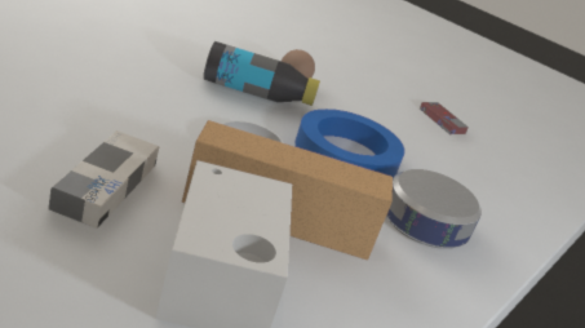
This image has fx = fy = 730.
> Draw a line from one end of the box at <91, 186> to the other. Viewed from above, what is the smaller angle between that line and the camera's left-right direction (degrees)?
76
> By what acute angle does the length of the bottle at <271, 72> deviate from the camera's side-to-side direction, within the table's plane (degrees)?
8
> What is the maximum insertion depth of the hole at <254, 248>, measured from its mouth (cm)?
1.6
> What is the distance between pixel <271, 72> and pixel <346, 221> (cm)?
26.1
